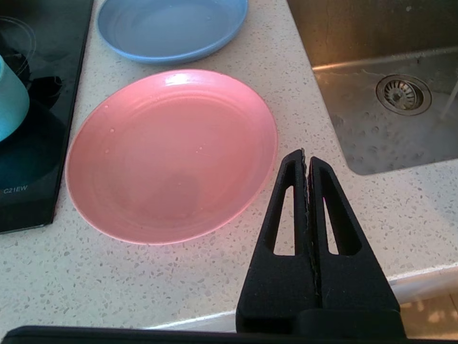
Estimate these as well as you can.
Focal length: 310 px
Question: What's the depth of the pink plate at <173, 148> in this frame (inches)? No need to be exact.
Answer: 13

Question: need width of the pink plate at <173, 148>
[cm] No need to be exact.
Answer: 20

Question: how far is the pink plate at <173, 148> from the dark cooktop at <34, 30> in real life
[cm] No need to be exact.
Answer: 31

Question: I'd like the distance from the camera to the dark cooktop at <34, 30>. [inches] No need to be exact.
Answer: 17

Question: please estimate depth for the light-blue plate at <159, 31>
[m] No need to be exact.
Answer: 0.42

